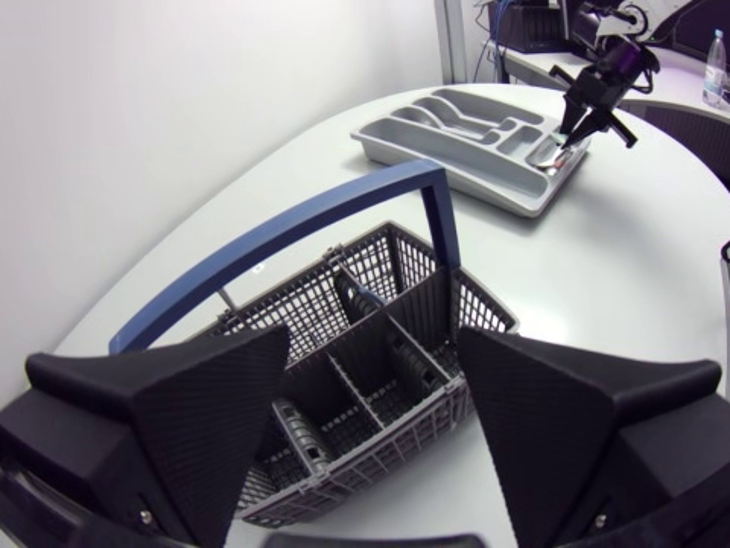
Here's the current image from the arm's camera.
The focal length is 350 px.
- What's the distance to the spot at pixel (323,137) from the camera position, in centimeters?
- ~72.1 cm
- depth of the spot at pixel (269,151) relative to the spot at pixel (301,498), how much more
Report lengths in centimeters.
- ~56.7 cm
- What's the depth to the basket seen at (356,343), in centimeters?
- ~24.0 cm
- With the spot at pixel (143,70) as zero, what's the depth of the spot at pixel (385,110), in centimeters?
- ~34.1 cm
